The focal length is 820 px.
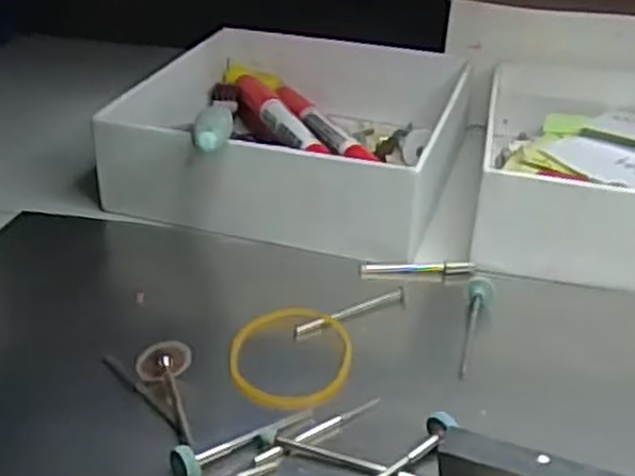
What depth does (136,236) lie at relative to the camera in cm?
33.7

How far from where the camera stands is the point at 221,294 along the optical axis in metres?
0.331

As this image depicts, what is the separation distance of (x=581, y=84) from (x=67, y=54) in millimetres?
305

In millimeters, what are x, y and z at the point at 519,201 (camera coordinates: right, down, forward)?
(73, -13, 297)

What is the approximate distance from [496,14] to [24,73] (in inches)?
10.54

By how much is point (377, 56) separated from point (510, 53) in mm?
65

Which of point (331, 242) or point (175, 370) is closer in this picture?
point (175, 370)

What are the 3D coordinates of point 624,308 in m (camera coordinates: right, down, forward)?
(0.112, 0.026, 0.300)

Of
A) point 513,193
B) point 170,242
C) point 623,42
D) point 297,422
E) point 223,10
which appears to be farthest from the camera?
point 223,10

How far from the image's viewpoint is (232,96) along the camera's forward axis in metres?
0.414

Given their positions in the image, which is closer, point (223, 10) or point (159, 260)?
point (159, 260)

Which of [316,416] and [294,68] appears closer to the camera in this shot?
[316,416]

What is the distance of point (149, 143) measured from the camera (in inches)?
12.63

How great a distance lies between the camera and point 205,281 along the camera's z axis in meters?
0.333

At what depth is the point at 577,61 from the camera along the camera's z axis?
39.7 cm

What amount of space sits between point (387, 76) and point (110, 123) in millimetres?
152

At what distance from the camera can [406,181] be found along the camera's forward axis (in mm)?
292

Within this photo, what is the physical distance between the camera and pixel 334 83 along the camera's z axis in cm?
41.6

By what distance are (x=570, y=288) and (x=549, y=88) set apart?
0.132 m

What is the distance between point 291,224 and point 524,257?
0.089 m

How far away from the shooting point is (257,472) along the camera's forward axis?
0.217m

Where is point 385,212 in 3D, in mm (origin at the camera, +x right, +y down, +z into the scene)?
(25, -9, 301)

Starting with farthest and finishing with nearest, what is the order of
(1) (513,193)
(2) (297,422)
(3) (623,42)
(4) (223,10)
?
1. (4) (223,10)
2. (3) (623,42)
3. (1) (513,193)
4. (2) (297,422)
